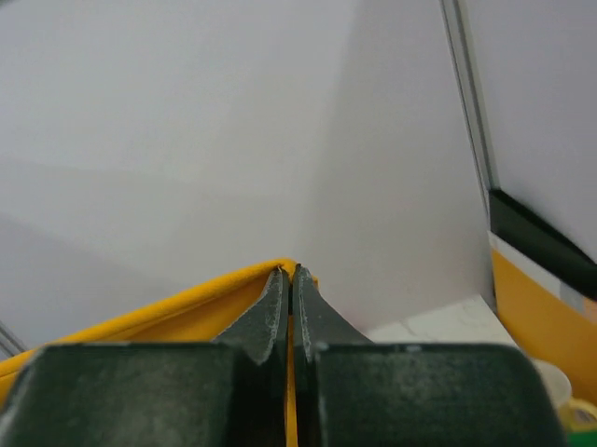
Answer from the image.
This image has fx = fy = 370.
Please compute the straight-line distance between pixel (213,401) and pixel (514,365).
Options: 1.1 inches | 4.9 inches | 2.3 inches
1.1 inches
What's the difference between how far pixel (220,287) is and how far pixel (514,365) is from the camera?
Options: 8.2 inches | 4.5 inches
4.5 inches
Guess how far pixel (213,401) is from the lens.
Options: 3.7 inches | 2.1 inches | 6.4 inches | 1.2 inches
1.2 inches
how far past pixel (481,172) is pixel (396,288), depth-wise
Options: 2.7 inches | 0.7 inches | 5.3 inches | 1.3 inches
5.3 inches
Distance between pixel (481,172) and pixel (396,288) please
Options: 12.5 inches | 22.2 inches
12.5 inches
